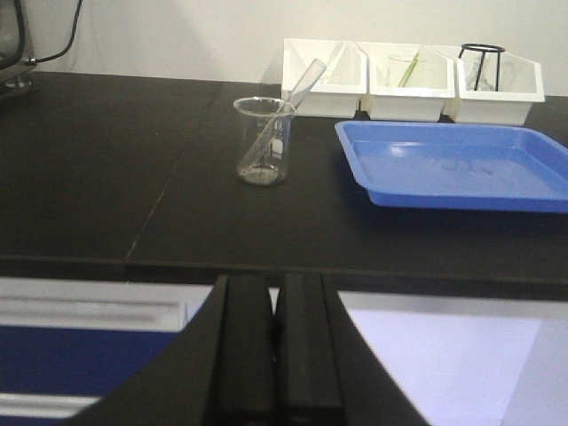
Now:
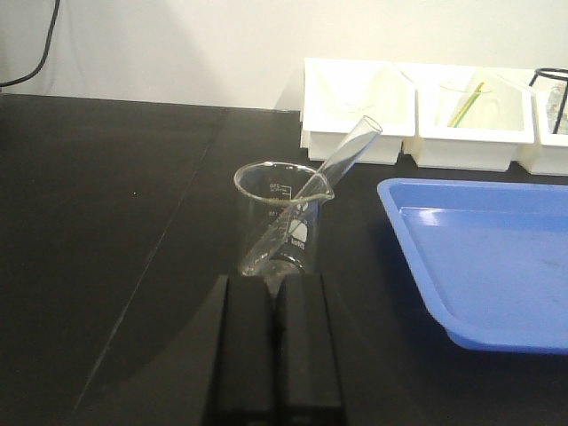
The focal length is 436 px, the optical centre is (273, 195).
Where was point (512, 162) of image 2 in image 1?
[443, 115]
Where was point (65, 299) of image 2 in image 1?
[123, 186]
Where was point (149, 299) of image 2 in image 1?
[178, 186]
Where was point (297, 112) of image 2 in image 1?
[279, 84]
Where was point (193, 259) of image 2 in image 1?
[204, 168]
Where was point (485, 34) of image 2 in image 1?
[429, 18]
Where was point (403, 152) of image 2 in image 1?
[360, 109]
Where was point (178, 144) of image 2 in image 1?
[185, 105]
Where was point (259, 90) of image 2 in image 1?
[248, 67]
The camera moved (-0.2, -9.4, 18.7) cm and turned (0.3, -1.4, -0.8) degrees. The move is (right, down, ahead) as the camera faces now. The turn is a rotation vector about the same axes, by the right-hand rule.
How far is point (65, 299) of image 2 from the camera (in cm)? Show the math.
Match in image 1: (123, 186)
Lens distortion: small
Corrected for the turn = (123, 186) rotated by (-0.3, 1.4, 0.8) degrees = (135, 186)
Parallax in y = 186 - 299 = -113 px
Pixels from centre = 186 - 195 = -9 px
Depth = (focal length * move down - pixels from centre * move ahead) / parallax = (436 * (-9.4) - (-9) * 18.7) / (-113) = (-4098.4 - (-168.3)) / (-113) = -3930.1 / (-113) = 34.8 cm
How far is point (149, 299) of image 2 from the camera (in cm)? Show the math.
Match in image 1: (178, 186)
Lens distortion: small
Corrected for the turn = (178, 186) rotated by (-0.3, 1.4, 0.8) degrees = (189, 187)
Parallax in y = 187 - 299 = -112 px
Pixels from centre = 187 - 195 = -8 px
Depth = (focal length * move down - pixels from centre * move ahead) / parallax = (436 * (-9.4) - (-8) * 18.7) / (-112) = (-4098.4 - (-149.6)) / (-112) = -3948.8 / (-112) = 35.3 cm
